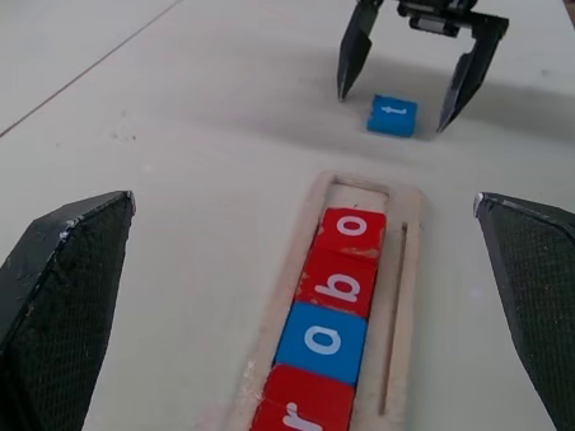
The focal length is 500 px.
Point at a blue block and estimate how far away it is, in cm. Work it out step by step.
Position in the image: (323, 340)
Opposite edges: (283, 329), (361, 352)
Size in pixels = √((361 - 283)² + (352 - 329)²) = 81 px
Physical size ≈ 3.2 cm
Distance = focal length · physical size / size in pixels = 500 · 3.2 / 81 = 19.8 cm
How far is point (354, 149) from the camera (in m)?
0.317
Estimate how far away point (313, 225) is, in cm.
25.6
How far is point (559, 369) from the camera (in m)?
0.075
